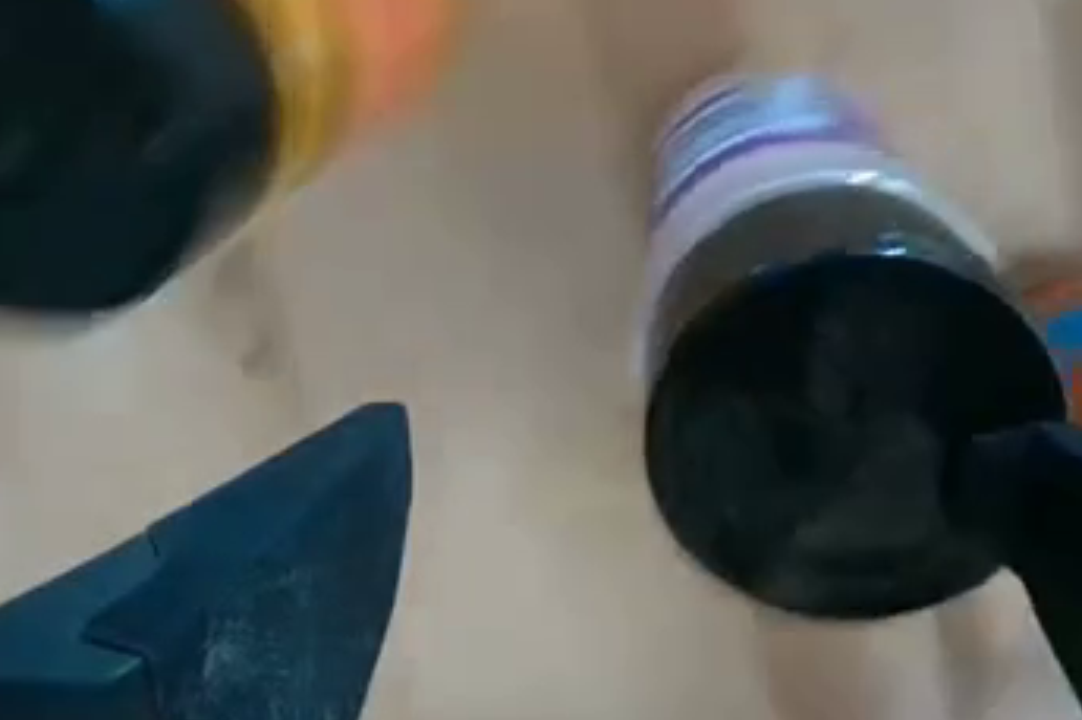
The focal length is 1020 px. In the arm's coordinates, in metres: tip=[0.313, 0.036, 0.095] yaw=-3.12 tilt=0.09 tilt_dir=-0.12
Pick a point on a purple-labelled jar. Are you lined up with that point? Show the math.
Purple-labelled jar: pixel (816, 382)
Spot straight below the gripper: (706, 441)
Error right in the image ≈ 0.011 m
Error up in the image ≈ 0.008 m
Image right, in the arm's axes = (cos(yaw), sin(yaw)) = (cos(-3.12), sin(-3.12)) = (-1.000, -0.022)
Image up, in the arm's axes = (-sin(yaw), cos(yaw)) = (0.022, -1.000)
Move = error right × image right + error up × image up = 0.011 × (-1.000, -0.022) + 0.008 × (0.022, -1.000) = (-0.011, -0.008) m
New position = tip + move = (0.313, 0.036) + (-0.011, -0.008) = (0.302, 0.028) m
Length of the move = √((-0.011)² + (-0.008)²) = 0.014 m
Lined up (within 0.02 m)? 0.014 < 0.02, so yes
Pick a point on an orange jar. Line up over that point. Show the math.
Orange jar: pixel (58, 64)
Spot straight below the gripper: (706, 441)
Error right in the image ≈ -0.060 m
Error up in the image ≈ 0.041 m
Image right, in the arm's axes = (cos(yaw), sin(yaw)) = (cos(-3.12), sin(-3.12)) = (-1.000, -0.022)
Image up, in the arm's axes = (-sin(yaw), cos(yaw)) = (0.022, -1.000)
Move = error right × image right + error up × image up = -0.060 × (-1.000, -0.022) + 0.041 × (0.022, -1.000) = (0.061, -0.040) m
New position = tip + move = (0.313, 0.036) + (0.061, -0.040) = (0.374, -0.004) m
Length of the move = √(0.061² + (-0.040)²) = 0.073 m
Lined up to begin with (within 0.02 m)? 0.073 ≥ 0.02, so no
